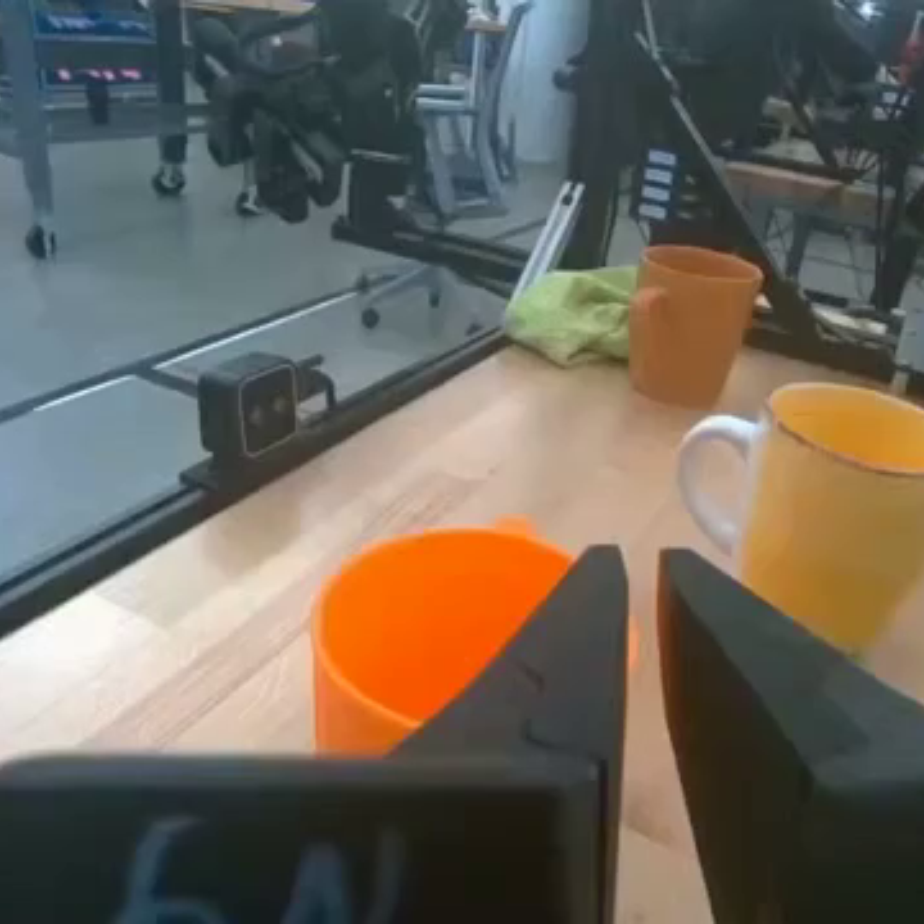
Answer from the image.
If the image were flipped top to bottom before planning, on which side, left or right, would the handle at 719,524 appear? right
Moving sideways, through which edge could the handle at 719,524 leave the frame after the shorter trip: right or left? right
